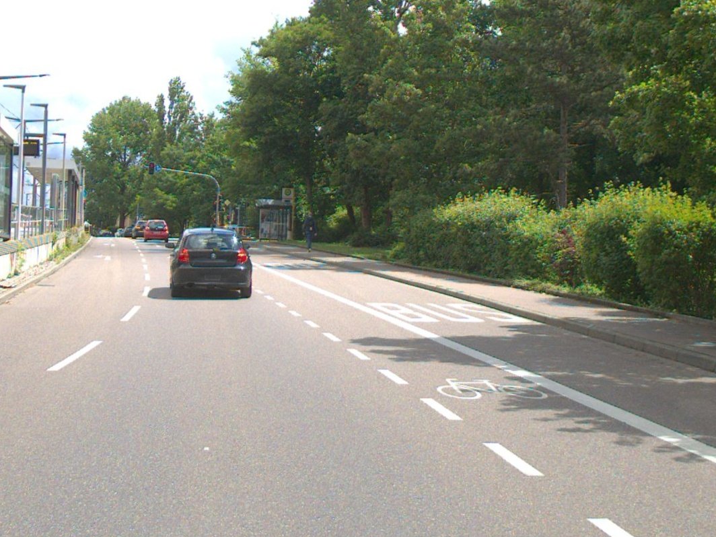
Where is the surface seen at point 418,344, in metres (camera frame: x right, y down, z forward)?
(0.80, 0.97, 14.58)

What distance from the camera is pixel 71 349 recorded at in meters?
13.2

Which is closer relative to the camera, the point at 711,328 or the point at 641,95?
the point at 711,328

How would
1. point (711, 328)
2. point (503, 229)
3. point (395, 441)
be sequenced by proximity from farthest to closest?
point (503, 229) → point (711, 328) → point (395, 441)

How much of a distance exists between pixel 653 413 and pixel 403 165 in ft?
97.1

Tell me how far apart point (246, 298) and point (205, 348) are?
30.2 feet

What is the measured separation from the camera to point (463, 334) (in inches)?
632

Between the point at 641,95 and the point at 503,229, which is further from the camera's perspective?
the point at 503,229

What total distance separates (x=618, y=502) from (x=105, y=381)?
570cm

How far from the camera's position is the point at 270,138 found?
224ft

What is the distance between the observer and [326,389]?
10.4 meters

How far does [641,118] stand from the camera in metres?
18.0

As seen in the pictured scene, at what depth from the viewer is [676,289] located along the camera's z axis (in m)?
19.3

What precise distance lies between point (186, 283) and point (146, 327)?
5.48 meters

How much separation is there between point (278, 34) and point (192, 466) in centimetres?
6544

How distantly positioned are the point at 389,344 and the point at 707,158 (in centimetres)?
608

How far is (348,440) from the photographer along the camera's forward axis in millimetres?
7983

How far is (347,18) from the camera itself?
5715 centimetres

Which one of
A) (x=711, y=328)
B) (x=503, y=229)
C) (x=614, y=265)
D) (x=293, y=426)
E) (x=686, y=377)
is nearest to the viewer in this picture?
(x=293, y=426)

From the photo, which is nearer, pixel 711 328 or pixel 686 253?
pixel 711 328

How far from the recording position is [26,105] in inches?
1138

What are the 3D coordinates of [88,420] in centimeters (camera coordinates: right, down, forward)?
(-211, 114, 844)

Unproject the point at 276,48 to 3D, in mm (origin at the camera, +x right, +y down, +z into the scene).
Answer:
(-5095, -13191, 67887)
